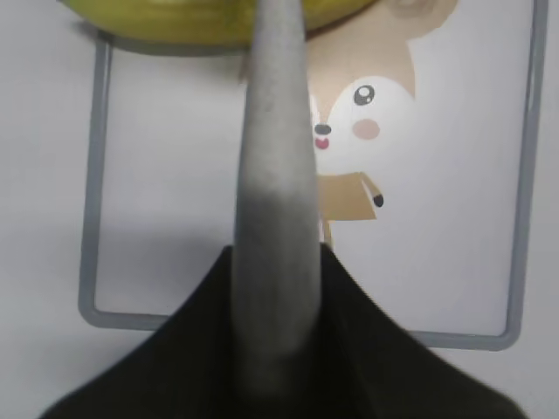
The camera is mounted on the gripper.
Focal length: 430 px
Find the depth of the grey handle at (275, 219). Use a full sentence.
The depth of the grey handle at (275, 219) is 3.6 inches.
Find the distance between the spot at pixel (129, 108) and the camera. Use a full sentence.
The camera is separated from the spot at pixel (129, 108) by 8.4 inches.
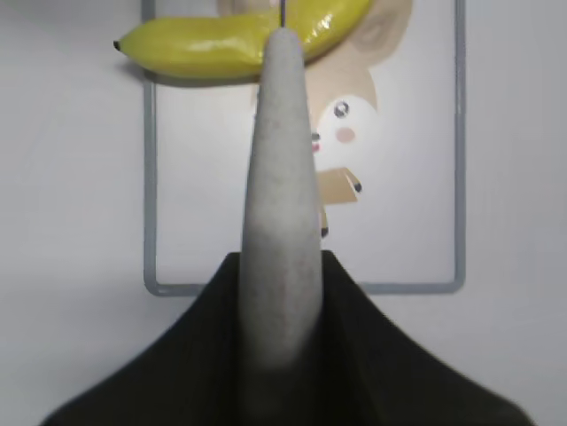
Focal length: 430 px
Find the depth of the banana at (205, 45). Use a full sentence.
The depth of the banana at (205, 45) is 10.3 inches.
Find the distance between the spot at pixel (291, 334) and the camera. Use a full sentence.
The camera is separated from the spot at pixel (291, 334) by 3.5 inches.
